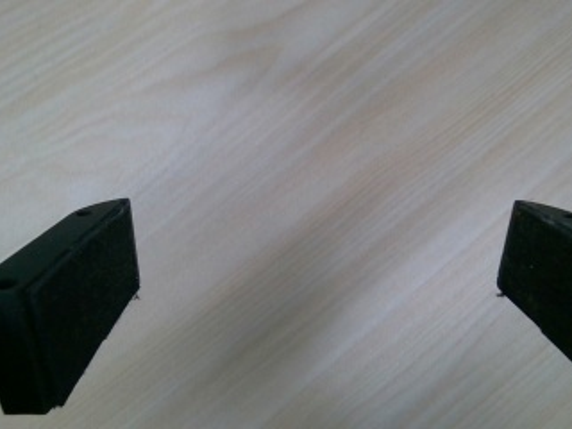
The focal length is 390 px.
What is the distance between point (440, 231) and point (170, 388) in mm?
138

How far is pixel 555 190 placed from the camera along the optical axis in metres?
0.186

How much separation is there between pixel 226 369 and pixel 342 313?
55 millimetres

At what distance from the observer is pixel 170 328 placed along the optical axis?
6.56 inches

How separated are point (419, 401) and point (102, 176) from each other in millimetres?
172

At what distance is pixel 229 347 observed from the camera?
0.166 m

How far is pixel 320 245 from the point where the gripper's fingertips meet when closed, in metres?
0.063

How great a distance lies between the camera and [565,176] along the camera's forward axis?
0.614 ft

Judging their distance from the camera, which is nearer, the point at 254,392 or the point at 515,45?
the point at 254,392

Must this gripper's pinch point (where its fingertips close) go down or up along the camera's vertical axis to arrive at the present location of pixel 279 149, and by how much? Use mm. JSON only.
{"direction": "up", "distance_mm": 38}

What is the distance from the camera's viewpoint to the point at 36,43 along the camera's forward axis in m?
0.188

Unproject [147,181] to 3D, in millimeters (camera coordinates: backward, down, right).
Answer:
(-178, -15, -63)

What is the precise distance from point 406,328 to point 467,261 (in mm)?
42

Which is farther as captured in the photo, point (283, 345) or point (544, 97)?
point (544, 97)

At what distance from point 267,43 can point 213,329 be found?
0.139 m

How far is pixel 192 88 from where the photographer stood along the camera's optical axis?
18.7cm

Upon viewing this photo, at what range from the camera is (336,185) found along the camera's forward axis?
0.181 m

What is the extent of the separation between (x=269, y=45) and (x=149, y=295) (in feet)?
0.433

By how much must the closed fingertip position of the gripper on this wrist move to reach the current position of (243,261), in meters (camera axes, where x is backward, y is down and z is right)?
(-0.060, 0.014, -0.030)

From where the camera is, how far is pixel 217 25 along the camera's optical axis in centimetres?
19.4

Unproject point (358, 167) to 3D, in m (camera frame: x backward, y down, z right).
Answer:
(-0.184, -0.022, 0.034)

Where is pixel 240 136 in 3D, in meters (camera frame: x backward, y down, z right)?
(-0.184, -0.037, -0.021)

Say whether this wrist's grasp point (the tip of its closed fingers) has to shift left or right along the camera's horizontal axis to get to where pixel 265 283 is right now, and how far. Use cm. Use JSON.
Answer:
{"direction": "left", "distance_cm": 2.0}

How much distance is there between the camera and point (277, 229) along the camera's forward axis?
177 millimetres

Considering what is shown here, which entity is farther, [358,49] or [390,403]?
[358,49]
